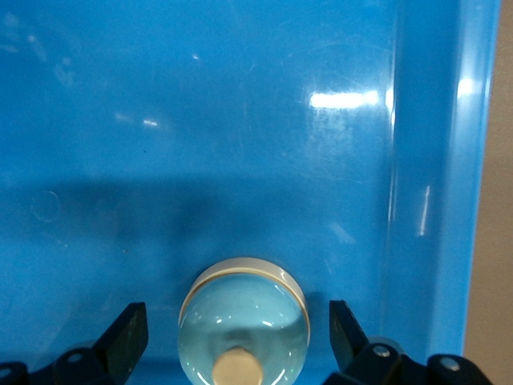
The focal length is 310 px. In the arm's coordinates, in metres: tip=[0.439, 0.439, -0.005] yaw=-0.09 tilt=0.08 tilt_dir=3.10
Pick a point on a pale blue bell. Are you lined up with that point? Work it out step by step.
Pale blue bell: at (245, 320)
Spot straight below the gripper: (237, 306)
Error right in the picture ≈ 0.008 m
Error up in the picture ≈ 0.012 m, after correcting for the viewing angle (in raw pixels, the point is below the landing spot)
Picture right, in the arm's axes = (cos(yaw), sin(yaw)) = (cos(-0.09), sin(-0.09)) = (0.996, -0.090)
Picture up, in the arm's axes = (-sin(yaw), cos(yaw)) = (0.090, 0.996)
Move = error right · picture right + error up · picture up = 0.008 · (0.996, -0.090) + 0.012 · (0.090, 0.996) = (0.009, 0.011) m
Target = tip + move = (0.439, 0.439) + (0.009, 0.011) = (0.448, 0.450) m
Distance to move = √(0.009² + 0.011²) = 0.014 m
Lined up (within 0.02 m)? 0.014 < 0.02, so yes
